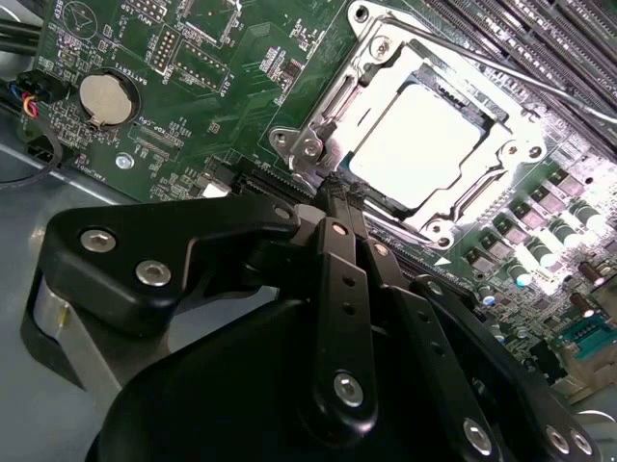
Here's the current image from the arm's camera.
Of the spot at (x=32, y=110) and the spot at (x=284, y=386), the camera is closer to the spot at (x=284, y=386).
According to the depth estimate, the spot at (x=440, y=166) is 0.16 m from the camera.
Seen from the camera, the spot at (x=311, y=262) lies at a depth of 0.10 m.
